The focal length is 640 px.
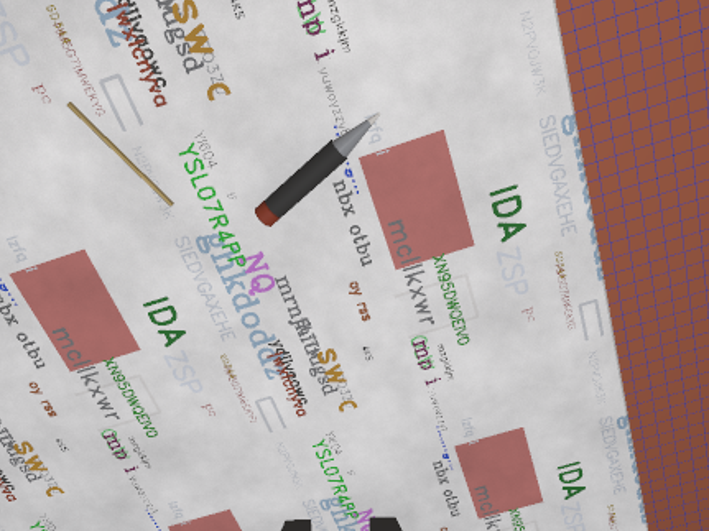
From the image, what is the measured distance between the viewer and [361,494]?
52.5cm

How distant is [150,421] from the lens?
0.48m

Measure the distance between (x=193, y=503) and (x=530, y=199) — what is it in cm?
35.9

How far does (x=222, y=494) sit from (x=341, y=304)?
19.9 centimetres

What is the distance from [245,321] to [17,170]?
0.577 ft

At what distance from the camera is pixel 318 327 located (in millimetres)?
457

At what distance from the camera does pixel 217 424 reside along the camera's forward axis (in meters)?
0.49

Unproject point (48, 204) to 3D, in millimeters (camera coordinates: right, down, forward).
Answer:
(-198, -39, 409)

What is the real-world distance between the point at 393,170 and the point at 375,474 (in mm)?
254

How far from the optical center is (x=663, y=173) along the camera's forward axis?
129.7 cm

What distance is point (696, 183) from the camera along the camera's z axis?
1310mm

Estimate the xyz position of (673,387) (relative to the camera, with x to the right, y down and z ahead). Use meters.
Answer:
(0.758, 0.290, 1.526)

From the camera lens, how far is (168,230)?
0.42 metres

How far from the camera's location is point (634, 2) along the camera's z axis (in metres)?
1.16

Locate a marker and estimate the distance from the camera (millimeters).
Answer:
(311, 175), 393 millimeters
